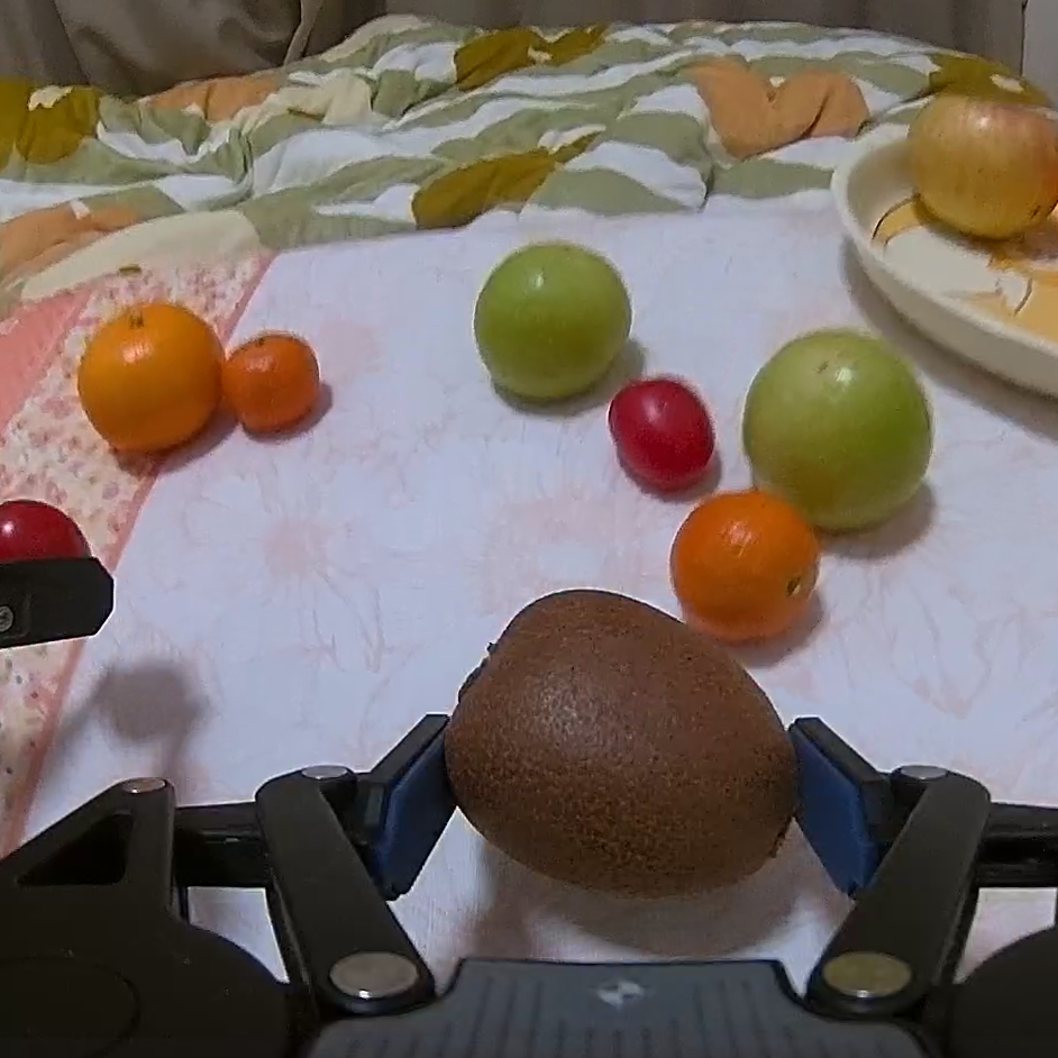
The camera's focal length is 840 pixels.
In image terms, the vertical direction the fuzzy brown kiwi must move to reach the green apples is up.
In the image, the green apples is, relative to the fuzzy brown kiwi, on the right.
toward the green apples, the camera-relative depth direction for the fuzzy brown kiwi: farther
